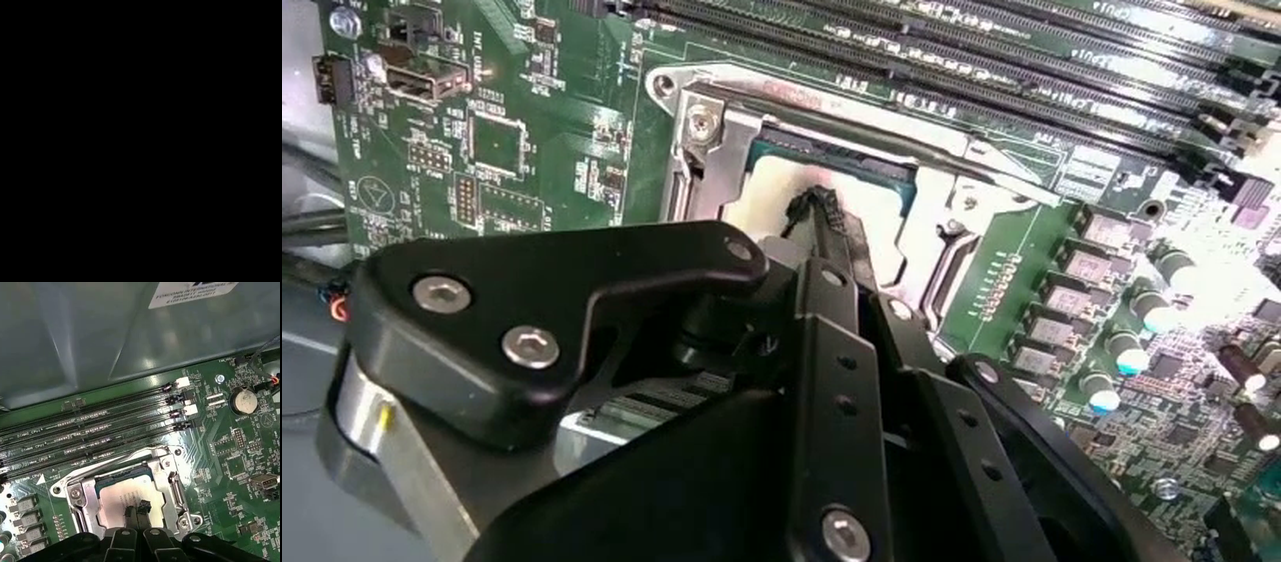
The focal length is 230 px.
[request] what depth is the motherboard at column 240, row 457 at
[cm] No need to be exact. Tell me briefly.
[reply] Its depth is about 20cm.
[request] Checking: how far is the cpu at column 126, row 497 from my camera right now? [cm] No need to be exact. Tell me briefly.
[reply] Estimated at 16cm.
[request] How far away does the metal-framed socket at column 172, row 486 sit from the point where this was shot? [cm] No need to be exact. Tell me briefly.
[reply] 18cm or so.
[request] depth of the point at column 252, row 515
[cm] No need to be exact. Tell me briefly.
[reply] Depth: 20cm.
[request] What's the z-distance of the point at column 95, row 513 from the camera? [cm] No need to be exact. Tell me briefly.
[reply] About 16cm from the camera.
